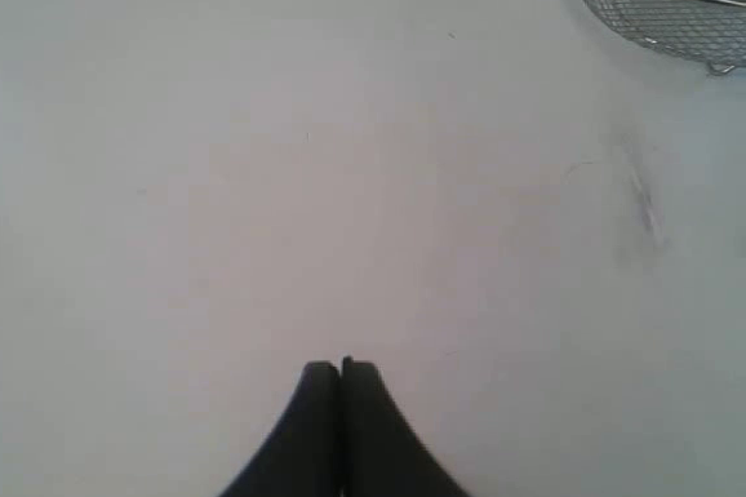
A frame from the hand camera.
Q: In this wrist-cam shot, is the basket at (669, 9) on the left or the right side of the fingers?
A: Right
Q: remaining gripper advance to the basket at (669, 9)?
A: Approximately 23.4 cm
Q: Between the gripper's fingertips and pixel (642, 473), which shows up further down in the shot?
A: Pixel (642, 473)
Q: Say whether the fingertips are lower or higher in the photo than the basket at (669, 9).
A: Lower
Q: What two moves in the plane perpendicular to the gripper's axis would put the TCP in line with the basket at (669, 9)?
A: Right 16.4 cm, up 6.6 cm
